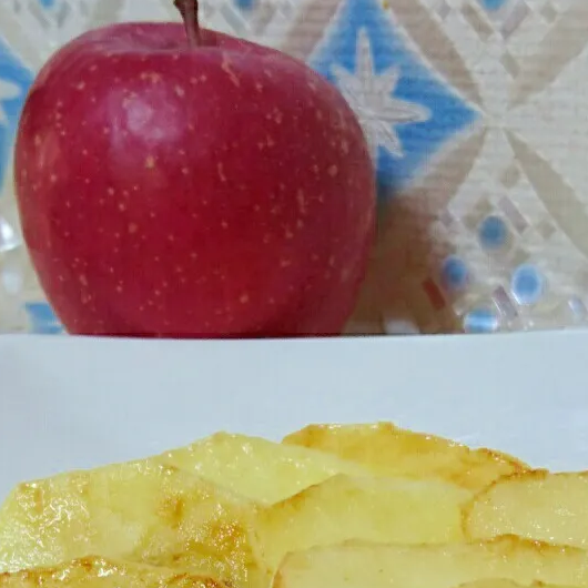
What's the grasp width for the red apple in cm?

About 8.4 cm

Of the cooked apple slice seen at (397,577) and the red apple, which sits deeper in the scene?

The red apple

